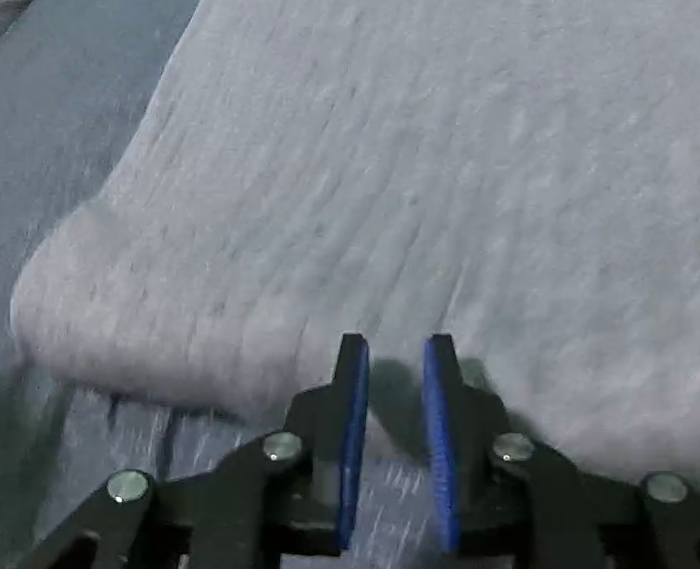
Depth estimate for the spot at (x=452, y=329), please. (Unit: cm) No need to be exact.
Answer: About 16 centimetres.
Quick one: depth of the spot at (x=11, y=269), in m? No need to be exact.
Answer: About 0.33 metres.
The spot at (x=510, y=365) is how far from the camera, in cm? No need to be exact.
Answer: About 15 centimetres.
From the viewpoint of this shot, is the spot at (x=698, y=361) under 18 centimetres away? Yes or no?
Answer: Yes.
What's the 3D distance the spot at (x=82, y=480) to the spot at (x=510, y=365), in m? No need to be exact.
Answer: About 0.20 metres.
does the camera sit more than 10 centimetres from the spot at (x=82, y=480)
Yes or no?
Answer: Yes.
